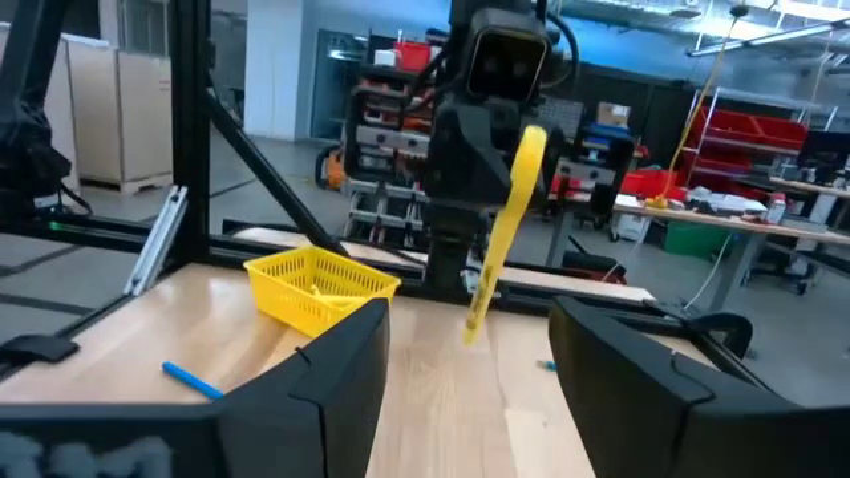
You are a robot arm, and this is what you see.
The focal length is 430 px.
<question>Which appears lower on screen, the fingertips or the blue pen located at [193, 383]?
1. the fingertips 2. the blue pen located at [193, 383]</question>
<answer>2. the blue pen located at [193, 383]</answer>
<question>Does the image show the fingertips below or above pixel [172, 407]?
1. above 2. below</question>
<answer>1. above</answer>
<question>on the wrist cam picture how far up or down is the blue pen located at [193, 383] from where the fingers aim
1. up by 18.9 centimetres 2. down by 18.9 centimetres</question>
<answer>2. down by 18.9 centimetres</answer>
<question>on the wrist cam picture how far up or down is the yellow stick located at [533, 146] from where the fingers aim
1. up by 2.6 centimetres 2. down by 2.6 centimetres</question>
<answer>1. up by 2.6 centimetres</answer>
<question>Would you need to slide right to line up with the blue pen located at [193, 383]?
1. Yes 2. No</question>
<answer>2. No</answer>
